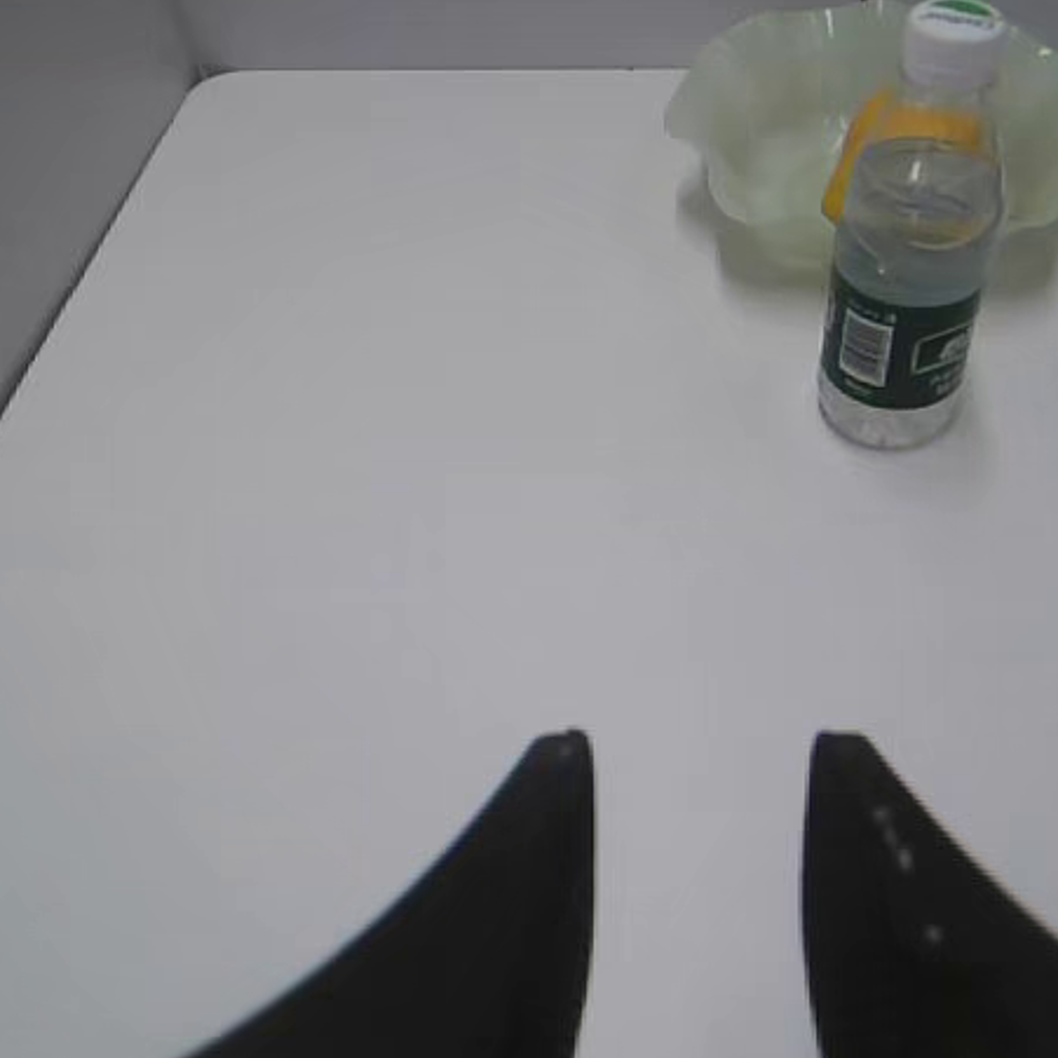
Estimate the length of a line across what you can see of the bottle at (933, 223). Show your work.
True span ~ 5.6 cm
Opposite edges: (840, 215), (999, 229)
Span in the image = sqrt((999 - 840)**2 + (229 - 215)**2) = 160 px
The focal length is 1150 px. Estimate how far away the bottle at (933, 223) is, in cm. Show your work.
Distance = focal length * true span / span in the image = 1150 * 5.6 / 160 = 40.2 cm
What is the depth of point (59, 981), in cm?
34.0
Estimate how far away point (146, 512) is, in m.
0.461
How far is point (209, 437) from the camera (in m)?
0.488
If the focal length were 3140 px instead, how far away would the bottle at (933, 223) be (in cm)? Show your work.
Distance = focal length * true span / span in the image = 3140 * 5.6 / 160 = 109.9 cm
